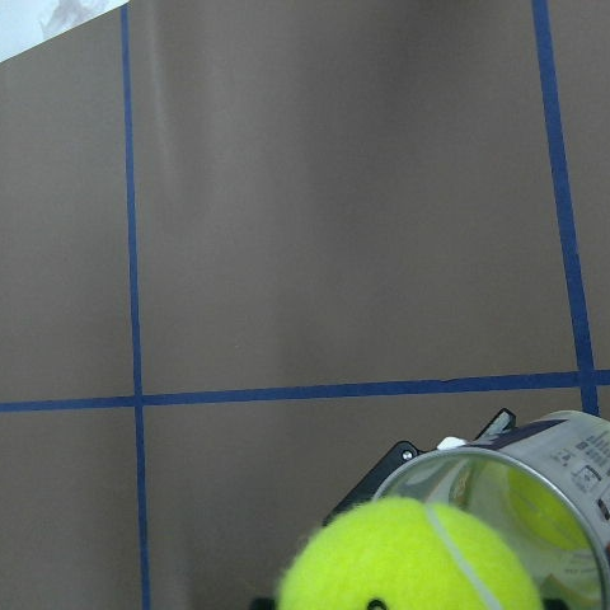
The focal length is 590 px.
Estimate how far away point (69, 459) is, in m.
0.599
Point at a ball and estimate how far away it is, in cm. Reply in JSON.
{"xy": [407, 563], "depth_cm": 12.4}
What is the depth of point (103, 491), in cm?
57.4
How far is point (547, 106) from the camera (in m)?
0.400
